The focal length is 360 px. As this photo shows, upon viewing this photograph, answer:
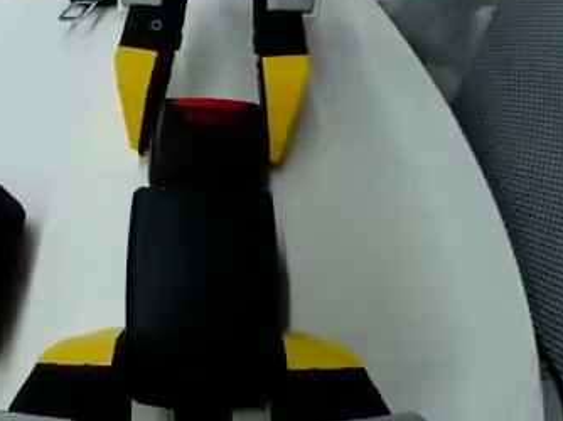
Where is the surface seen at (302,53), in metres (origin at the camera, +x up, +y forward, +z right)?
(0.068, 0.147, 0.012)

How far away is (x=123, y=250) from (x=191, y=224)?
0.154ft

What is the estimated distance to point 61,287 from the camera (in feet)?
0.402

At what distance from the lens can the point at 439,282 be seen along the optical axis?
0.522ft

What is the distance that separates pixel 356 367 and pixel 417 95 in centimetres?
19.3

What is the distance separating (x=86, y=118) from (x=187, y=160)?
0.078 metres

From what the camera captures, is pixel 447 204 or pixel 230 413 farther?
pixel 447 204

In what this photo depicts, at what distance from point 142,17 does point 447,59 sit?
245 millimetres

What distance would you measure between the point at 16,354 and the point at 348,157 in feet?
0.591

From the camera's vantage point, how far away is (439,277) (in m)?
0.160

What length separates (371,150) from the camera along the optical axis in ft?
0.624

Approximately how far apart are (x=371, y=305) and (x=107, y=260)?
0.113 meters

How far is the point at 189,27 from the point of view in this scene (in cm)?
21.9

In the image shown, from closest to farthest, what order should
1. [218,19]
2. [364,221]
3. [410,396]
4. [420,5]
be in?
1. [410,396]
2. [364,221]
3. [218,19]
4. [420,5]

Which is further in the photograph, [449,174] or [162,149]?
[449,174]

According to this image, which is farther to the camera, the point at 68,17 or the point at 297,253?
the point at 68,17

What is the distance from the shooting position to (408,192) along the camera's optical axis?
0.181 meters

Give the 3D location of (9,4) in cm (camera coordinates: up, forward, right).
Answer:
(18.7, 21.2, -23.9)

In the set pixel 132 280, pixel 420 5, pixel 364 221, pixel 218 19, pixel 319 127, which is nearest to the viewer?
pixel 132 280

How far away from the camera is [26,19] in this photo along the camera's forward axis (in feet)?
0.663

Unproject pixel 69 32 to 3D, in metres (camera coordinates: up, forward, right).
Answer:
(0.128, 0.200, -0.148)

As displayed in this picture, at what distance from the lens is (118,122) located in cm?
16.8

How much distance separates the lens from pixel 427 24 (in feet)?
0.873
